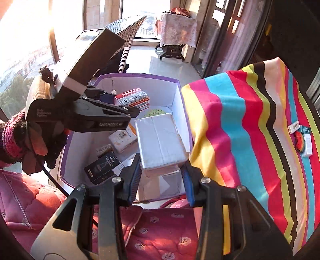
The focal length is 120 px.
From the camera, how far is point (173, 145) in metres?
0.11

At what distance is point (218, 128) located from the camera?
0.686ft

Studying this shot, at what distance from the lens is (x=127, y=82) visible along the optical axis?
1.126ft

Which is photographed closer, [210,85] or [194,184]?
[194,184]

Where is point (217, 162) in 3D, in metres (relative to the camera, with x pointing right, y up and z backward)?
(0.089, -0.052, -0.180)

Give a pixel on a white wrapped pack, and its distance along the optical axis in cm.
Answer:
(160, 142), 11.1 cm

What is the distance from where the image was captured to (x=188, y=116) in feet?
0.80

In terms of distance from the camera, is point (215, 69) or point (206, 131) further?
point (215, 69)

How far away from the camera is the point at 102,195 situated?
2.40 inches

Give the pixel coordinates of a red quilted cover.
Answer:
(160, 230)

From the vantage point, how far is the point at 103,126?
12.2 centimetres

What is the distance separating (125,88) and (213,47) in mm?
1210

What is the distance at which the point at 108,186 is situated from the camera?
0.07 metres

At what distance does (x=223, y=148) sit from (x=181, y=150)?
11.7 cm

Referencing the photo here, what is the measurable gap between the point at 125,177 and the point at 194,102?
7.83 inches

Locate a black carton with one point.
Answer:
[102, 168]

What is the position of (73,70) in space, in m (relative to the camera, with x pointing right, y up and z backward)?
(-0.070, 0.047, -0.070)

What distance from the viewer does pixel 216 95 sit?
22.8 cm

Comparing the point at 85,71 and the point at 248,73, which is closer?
the point at 85,71

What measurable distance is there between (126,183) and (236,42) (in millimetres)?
1349
